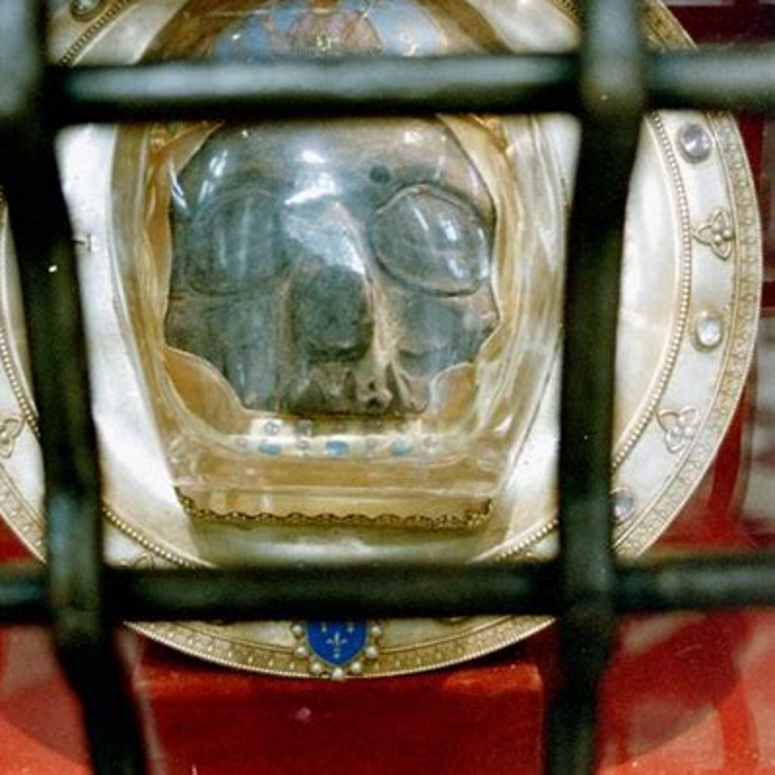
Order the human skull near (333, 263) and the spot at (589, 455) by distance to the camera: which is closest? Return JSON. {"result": "spot at (589, 455)"}
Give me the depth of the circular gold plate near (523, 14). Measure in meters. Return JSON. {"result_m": 0.851}
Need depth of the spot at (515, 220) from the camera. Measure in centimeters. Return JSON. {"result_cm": 85.9}
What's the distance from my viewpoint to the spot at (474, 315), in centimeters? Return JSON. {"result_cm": 85.9}
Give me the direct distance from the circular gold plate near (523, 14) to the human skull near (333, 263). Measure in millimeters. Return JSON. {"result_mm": 124}
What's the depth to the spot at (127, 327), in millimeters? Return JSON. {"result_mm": 867}
